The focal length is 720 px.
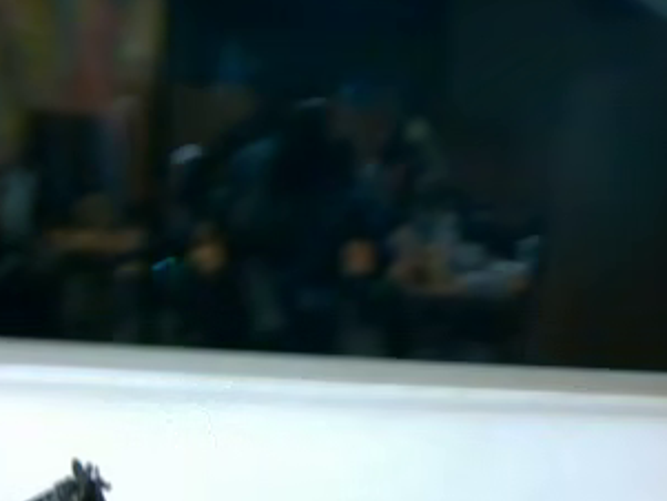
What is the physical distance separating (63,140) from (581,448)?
612 millimetres

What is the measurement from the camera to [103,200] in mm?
799

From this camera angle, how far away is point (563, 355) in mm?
741

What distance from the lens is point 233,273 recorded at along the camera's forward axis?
804 millimetres

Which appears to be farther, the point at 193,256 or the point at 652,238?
the point at 193,256

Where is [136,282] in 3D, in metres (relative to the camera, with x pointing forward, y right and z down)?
(0.812, -0.204, 0.035)

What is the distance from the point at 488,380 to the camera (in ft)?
2.277

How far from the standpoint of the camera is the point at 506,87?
0.742 meters

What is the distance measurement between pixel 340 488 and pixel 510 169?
1.206ft

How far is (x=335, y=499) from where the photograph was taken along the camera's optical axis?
2.263ft

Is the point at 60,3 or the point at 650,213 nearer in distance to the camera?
the point at 650,213

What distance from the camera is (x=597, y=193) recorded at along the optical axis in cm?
73.0

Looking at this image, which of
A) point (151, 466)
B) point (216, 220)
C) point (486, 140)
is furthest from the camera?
point (216, 220)

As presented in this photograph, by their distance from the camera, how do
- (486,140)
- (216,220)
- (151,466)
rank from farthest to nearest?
1. (216,220)
2. (486,140)
3. (151,466)

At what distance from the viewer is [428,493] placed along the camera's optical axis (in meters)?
0.692

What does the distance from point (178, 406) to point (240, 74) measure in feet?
1.120

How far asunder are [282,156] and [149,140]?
135 millimetres

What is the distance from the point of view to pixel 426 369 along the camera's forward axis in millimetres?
696

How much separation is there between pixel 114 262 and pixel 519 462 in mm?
471

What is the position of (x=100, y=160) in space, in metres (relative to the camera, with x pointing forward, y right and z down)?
(0.793, -0.233, -0.091)

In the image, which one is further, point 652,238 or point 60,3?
point 60,3

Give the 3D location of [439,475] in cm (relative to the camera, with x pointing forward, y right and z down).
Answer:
(69.0, 10.4, 22.0)
